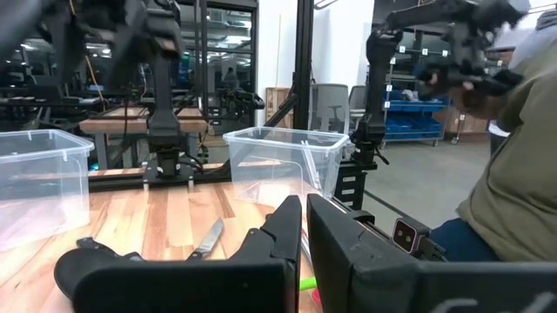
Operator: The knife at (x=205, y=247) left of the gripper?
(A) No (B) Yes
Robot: B
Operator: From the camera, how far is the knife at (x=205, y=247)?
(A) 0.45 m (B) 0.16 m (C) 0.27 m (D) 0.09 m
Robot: A
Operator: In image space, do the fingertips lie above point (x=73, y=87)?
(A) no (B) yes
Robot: A
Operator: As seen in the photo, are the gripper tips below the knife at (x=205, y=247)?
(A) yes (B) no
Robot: B
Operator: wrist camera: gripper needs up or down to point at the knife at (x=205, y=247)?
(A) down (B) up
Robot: A
